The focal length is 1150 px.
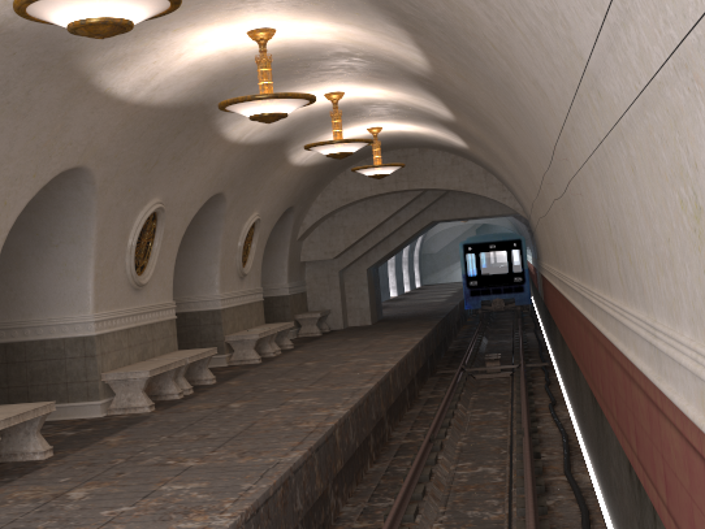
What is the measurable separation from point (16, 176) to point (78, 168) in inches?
58.0

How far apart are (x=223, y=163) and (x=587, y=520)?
867 cm

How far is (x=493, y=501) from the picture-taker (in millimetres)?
12734

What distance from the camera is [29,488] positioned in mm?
9353

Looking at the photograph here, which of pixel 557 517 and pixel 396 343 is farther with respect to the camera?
pixel 396 343

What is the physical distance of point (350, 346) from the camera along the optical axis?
2187 centimetres

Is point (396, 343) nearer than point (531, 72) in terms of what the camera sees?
No

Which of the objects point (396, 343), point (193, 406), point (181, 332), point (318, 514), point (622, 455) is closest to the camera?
point (622, 455)

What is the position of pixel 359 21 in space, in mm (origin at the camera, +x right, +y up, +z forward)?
(67, 2275, 10666)

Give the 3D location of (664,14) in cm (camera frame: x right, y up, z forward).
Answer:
(70, 56, 256)

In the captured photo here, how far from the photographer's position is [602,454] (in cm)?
1107

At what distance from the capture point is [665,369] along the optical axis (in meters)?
4.37

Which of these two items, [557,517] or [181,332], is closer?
[557,517]

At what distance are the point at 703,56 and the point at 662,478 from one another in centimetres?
306

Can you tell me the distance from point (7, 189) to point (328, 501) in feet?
14.4

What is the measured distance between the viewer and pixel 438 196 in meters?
27.5

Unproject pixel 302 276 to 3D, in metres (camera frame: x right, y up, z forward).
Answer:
(-1.19, -0.27, 27.53)

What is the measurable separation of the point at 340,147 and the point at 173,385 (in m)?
4.00

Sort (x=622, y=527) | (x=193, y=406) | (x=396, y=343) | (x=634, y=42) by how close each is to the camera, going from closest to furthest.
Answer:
1. (x=634, y=42)
2. (x=622, y=527)
3. (x=193, y=406)
4. (x=396, y=343)

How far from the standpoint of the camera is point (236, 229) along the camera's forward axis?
802 inches

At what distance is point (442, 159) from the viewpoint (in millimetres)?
25781

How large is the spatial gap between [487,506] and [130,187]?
18.8 ft

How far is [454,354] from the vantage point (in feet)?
98.6
